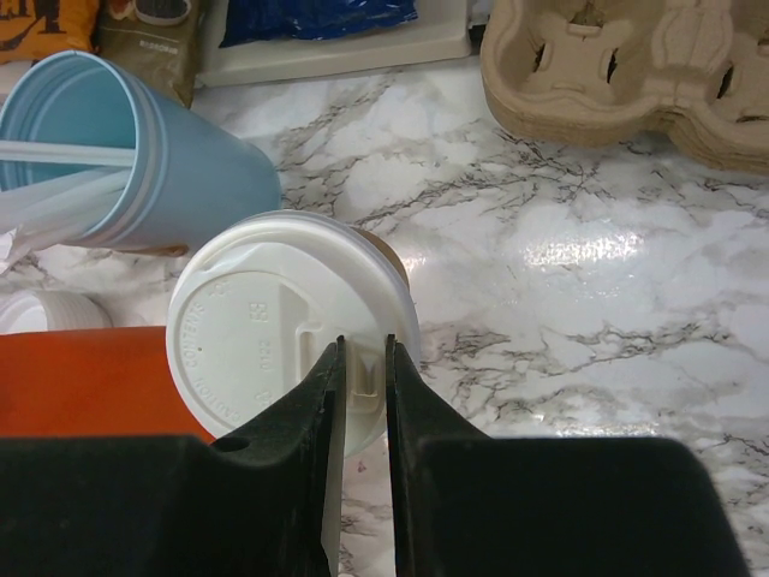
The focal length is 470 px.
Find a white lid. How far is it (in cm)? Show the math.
Position in the image: (290, 281)
Endpoints: (169, 312), (418, 346)
Size in pixels = √((418 - 169)² + (346 - 312)²) = 251 px
Physical size ≈ 8.4 cm
Depth = focal length · physical size / size in pixels = 470 · 8.4 / 251 = 15.7 cm
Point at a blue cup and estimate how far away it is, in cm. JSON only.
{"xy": [198, 180], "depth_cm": 29.7}
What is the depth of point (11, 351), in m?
0.275
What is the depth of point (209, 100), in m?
0.415
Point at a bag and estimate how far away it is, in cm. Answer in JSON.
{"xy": [252, 18], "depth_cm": 35.2}
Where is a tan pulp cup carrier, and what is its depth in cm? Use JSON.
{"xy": [580, 72], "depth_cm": 29.6}
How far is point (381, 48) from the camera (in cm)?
33.9
